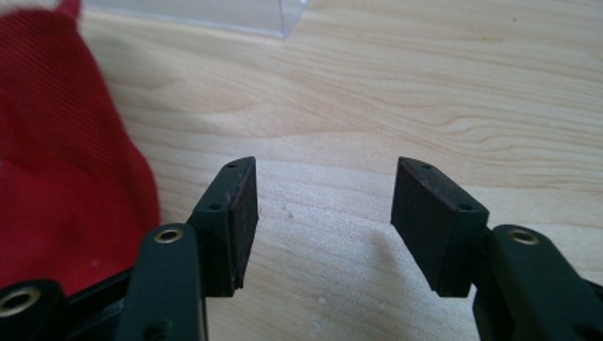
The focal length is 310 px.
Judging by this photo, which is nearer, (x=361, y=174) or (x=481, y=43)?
(x=361, y=174)

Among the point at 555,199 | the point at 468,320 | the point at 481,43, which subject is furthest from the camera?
the point at 481,43

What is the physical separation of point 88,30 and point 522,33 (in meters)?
0.28

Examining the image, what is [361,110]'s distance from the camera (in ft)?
0.53

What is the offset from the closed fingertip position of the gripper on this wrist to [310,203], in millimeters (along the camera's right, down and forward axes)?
(-5, 8, 20)

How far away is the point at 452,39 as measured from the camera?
187 millimetres

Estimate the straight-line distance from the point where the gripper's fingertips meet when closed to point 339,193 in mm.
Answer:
24

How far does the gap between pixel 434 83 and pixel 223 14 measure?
5.33 inches

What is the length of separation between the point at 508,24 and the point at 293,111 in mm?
148

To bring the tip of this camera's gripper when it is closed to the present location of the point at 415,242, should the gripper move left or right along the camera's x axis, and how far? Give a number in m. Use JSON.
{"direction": "right", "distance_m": 0.023}

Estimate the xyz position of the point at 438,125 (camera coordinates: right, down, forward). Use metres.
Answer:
(0.068, -0.022, 0.152)

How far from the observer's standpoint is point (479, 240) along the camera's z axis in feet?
0.23

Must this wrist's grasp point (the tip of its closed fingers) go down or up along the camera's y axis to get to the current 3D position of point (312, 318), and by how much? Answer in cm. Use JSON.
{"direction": "down", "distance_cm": 4.6}

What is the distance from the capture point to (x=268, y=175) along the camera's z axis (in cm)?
14.2

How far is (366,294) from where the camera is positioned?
11.1 centimetres

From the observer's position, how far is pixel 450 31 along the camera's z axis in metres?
0.19

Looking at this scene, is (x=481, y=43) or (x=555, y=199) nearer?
(x=555, y=199)

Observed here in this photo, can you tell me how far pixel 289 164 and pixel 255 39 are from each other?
10.0cm

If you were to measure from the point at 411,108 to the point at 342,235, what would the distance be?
7.8 centimetres

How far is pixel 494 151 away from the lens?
14.2cm

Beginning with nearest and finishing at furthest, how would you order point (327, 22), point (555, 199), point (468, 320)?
point (468, 320), point (555, 199), point (327, 22)

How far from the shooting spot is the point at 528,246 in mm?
62

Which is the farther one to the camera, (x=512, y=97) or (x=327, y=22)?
(x=327, y=22)

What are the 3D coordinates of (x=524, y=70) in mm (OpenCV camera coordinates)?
(123, -55, 169)

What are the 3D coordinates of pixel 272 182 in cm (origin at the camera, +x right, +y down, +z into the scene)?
(-1.3, 0.6, 13.9)

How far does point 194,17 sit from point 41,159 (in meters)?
0.13

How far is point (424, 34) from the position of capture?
190 millimetres
